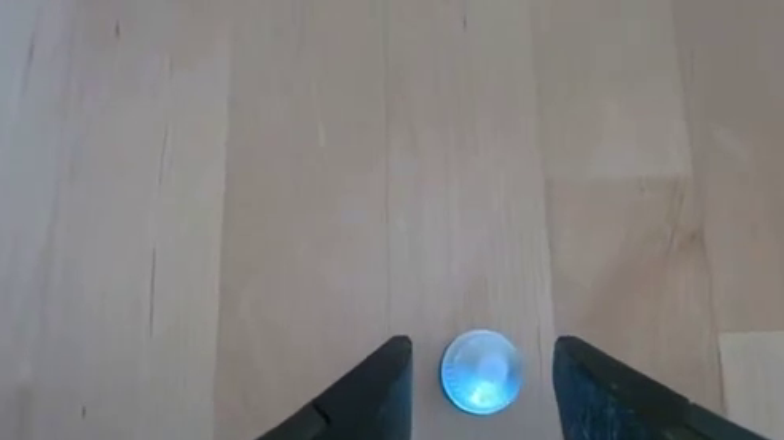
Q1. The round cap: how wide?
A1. 0.8 in

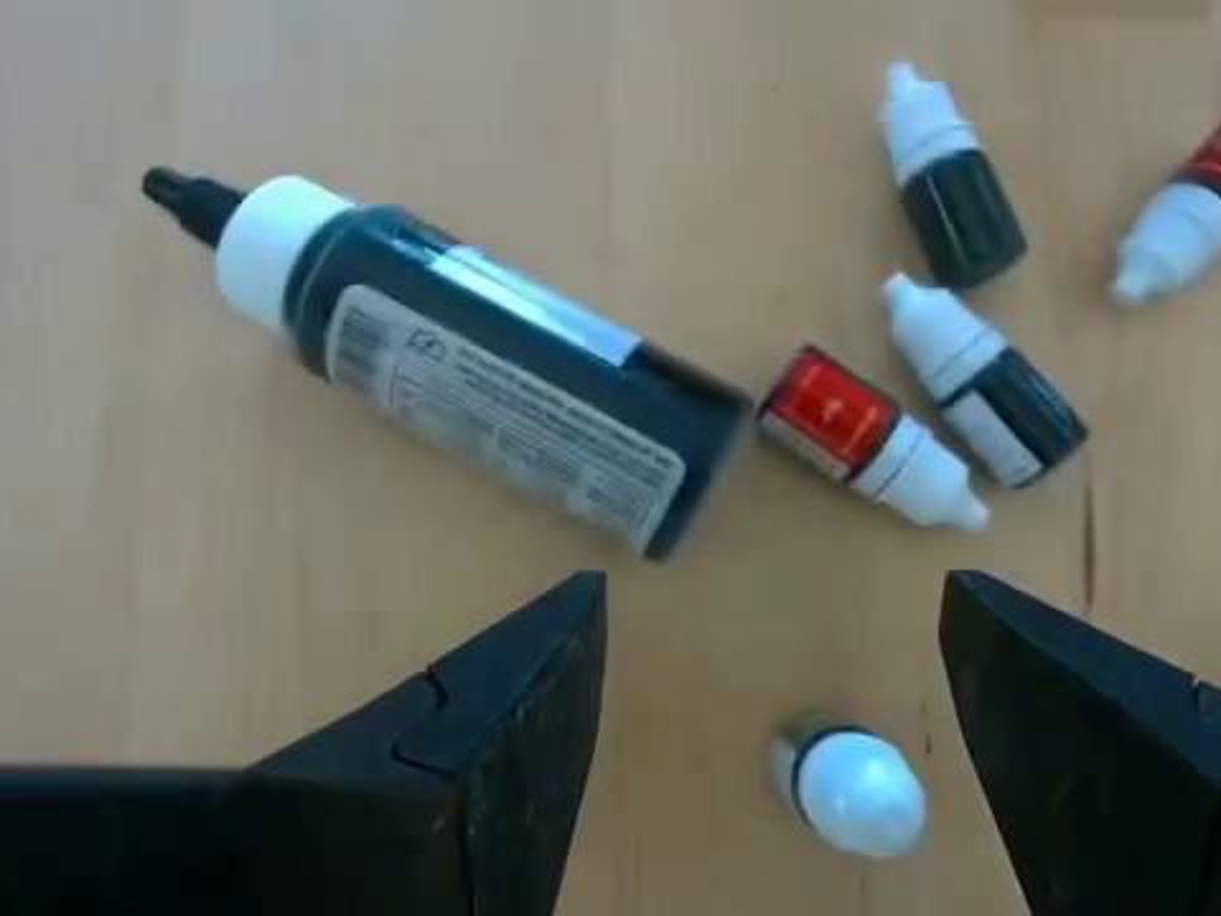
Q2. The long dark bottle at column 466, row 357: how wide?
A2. 1.3 in

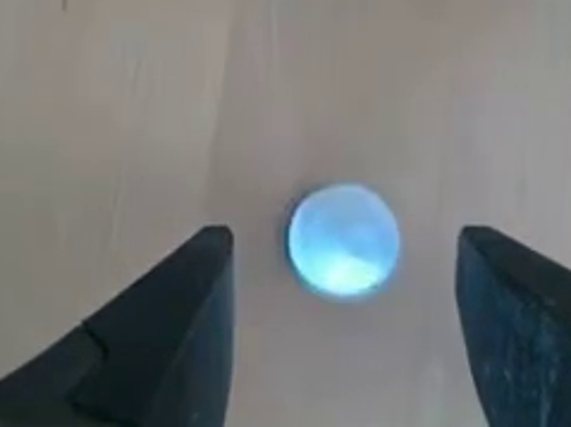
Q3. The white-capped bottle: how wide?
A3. 0.9 in

